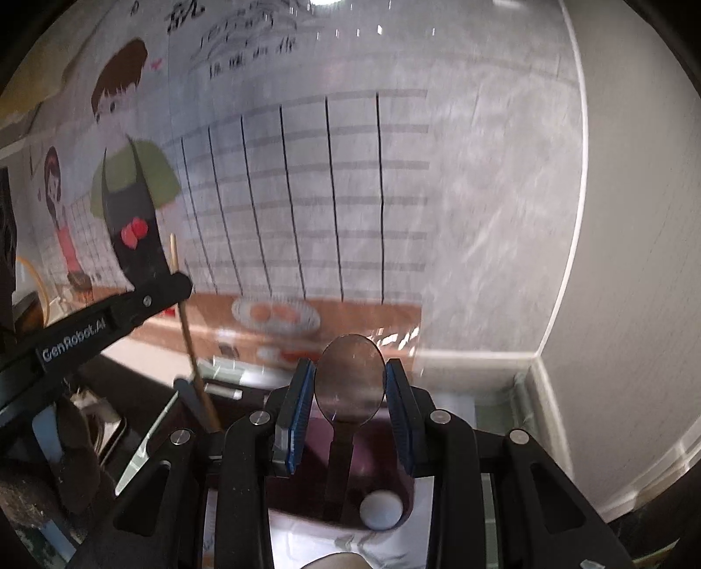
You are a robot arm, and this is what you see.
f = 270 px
> What's the camera's distance to the spot at pixel [513, 135]? [centimeters] Roughly is fine. Write numbers in words.
sixteen centimetres
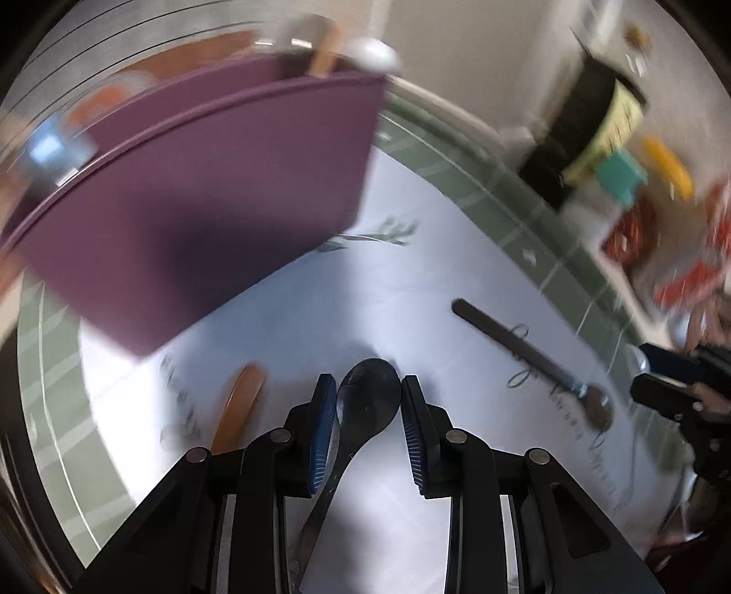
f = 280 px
> What's the camera's distance to the spot at pixel [267, 171]? [centimeters] Roughly is fine. Write numbers in words.
ten centimetres
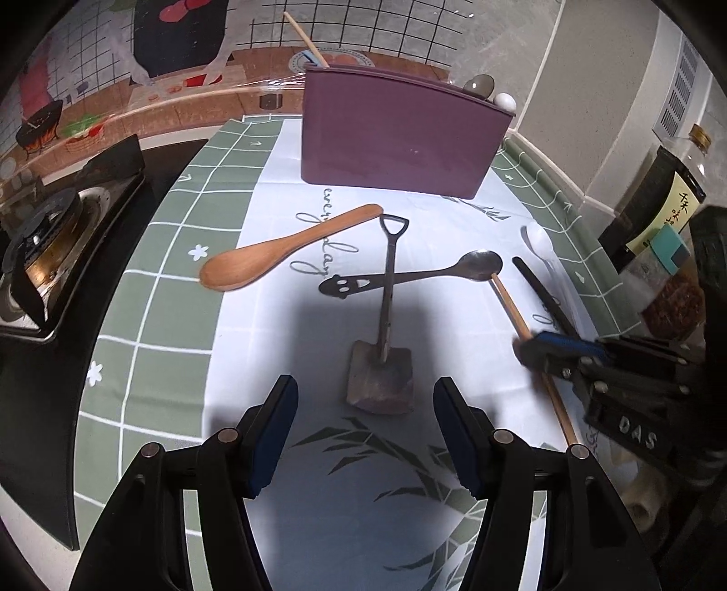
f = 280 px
> What's the camera's distance to the spot at pixel [351, 202]? [centimeters] Roughly is fine. Write numbers in words.
twenty-two centimetres
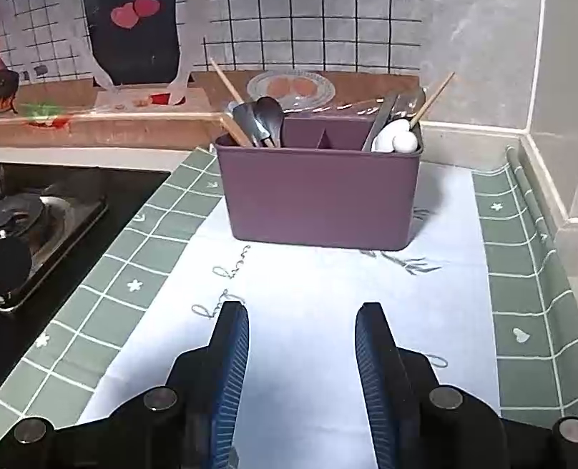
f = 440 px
> What's the camera's distance to the spot at pixel [332, 251]? [centimeters] Roughly is fine. Write numbers in words.
forty-three centimetres
